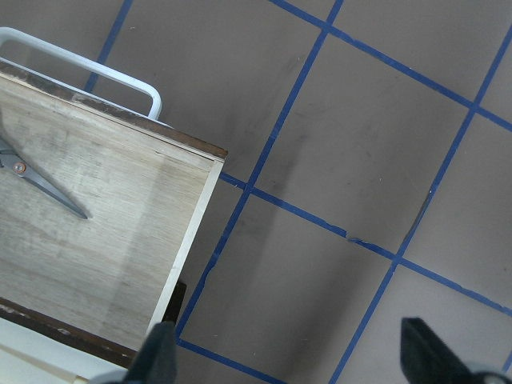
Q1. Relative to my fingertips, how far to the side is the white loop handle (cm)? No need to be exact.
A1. 24 to the left

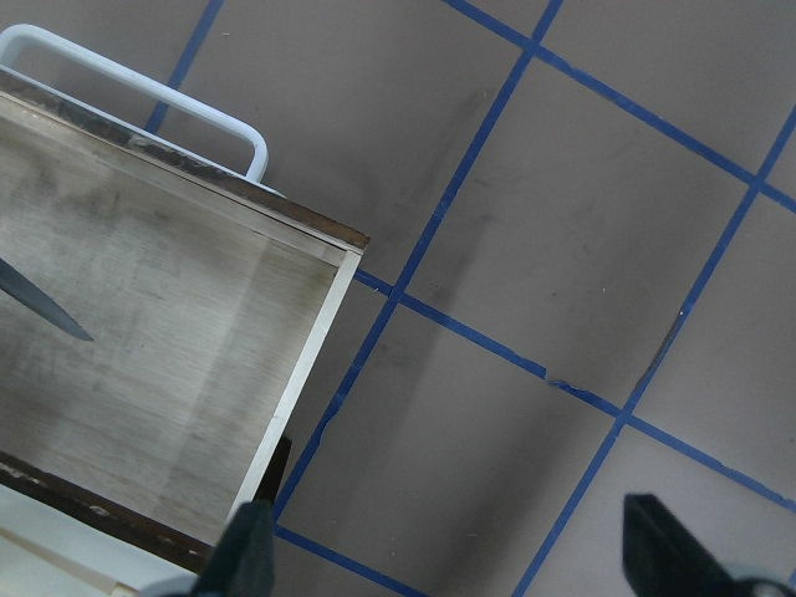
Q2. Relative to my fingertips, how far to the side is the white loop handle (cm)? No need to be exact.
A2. 23 to the left

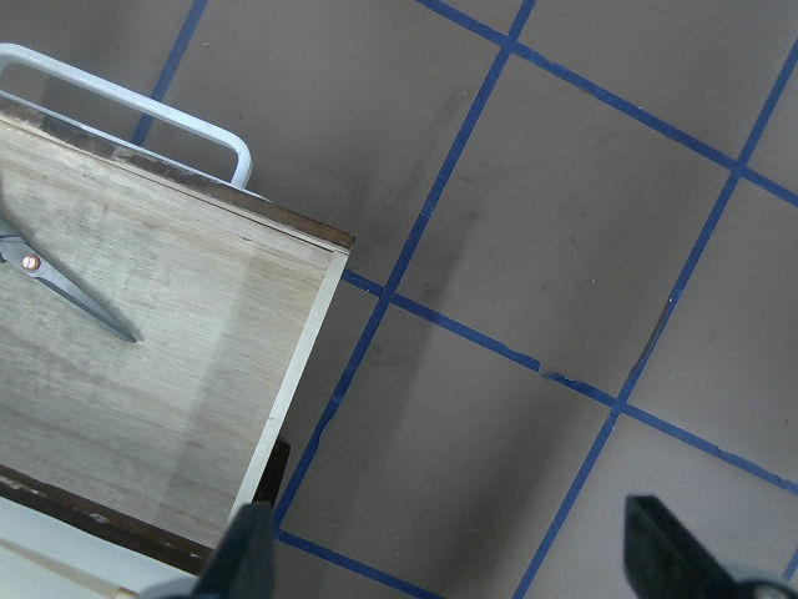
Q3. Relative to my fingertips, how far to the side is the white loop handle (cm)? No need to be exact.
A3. 24 to the left

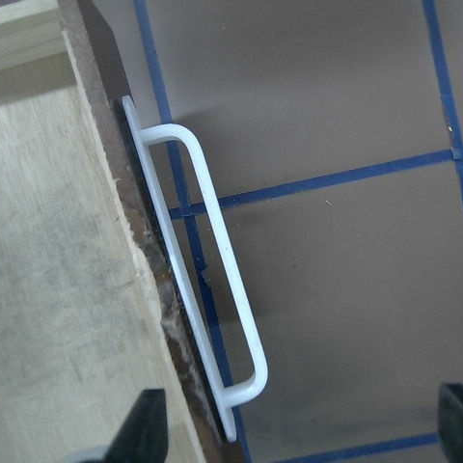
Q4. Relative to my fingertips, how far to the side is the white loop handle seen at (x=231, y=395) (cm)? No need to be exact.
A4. 3 to the left

